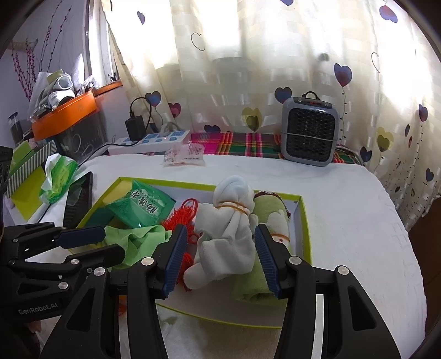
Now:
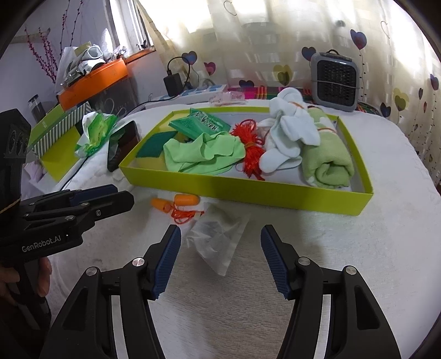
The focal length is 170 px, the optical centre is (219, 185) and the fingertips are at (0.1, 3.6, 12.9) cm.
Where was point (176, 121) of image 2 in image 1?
[111, 204]
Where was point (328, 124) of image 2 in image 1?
[277, 225]
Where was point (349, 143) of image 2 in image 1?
[304, 238]
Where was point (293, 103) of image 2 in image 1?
[230, 206]
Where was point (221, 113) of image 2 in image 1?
[164, 187]
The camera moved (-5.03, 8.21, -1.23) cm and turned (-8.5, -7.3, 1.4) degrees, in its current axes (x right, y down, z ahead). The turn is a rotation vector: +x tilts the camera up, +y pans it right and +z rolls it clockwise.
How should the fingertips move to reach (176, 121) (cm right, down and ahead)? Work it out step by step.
In image 1: (111, 204)
Lens distortion: too large to triangulate
Estimated depth ≈ 20.3 cm
Right of the camera ≈ -5.6 cm
Down from the camera ≈ -8.3 cm
From the fingertips = (right, down, depth) - fingertips = (-5.6, -8.3, 20.3) - (0.1, 3.6, 12.9) = (-5.7, -11.9, 7.4) cm
Would the fingertips close on that exact spot? no
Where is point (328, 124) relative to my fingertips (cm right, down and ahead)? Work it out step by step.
In image 1: (277, 225)
Lens distortion: too large to triangulate
Estimated depth ≈ 15.2 cm
Right of the camera ≈ 12.1 cm
Down from the camera ≈ -6.7 cm
From the fingertips = (right, down, depth) - fingertips = (12.1, -6.7, 15.2) - (0.1, 3.6, 12.9) = (12.0, -10.3, 2.3) cm
Would the fingertips close on that exact spot? no
